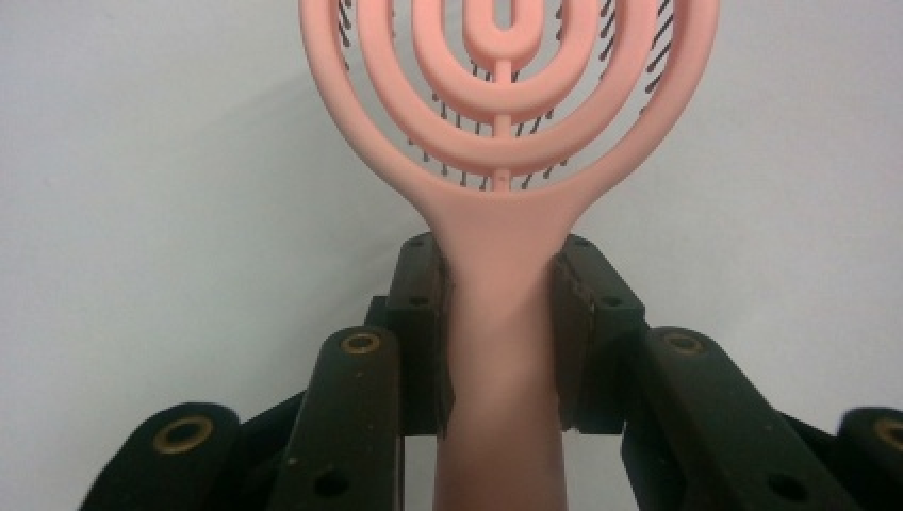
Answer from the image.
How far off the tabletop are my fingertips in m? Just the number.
0.057
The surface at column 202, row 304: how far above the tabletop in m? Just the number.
0.000
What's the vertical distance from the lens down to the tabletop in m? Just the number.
0.166
